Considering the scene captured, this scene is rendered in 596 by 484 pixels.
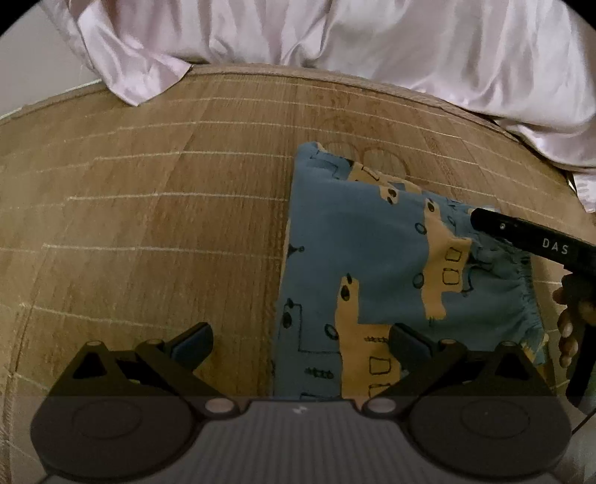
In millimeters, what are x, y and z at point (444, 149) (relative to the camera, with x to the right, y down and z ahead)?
(199, -144, 317)

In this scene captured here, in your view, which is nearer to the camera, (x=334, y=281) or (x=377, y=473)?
(x=377, y=473)

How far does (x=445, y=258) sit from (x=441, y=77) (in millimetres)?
441

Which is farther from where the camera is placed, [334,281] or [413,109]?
[413,109]

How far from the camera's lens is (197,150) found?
253 mm

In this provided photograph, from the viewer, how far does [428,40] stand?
1.058ft

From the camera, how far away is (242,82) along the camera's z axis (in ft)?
1.138

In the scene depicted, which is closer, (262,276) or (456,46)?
(262,276)

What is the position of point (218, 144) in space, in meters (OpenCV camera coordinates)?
(-0.083, -0.114, 0.261)

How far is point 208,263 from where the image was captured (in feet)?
0.613

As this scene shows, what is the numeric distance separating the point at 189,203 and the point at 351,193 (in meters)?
0.132

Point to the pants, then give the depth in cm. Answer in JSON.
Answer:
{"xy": [372, 260], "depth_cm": 16.2}

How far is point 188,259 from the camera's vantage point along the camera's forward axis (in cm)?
18.6

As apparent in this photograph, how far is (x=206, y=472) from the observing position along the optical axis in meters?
0.036

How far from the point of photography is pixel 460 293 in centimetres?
16.1

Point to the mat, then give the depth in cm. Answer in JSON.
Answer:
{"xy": [149, 223], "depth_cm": 19.9}

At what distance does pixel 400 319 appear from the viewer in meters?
0.151

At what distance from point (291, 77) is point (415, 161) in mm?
241

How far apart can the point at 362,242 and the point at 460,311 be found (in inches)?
3.21
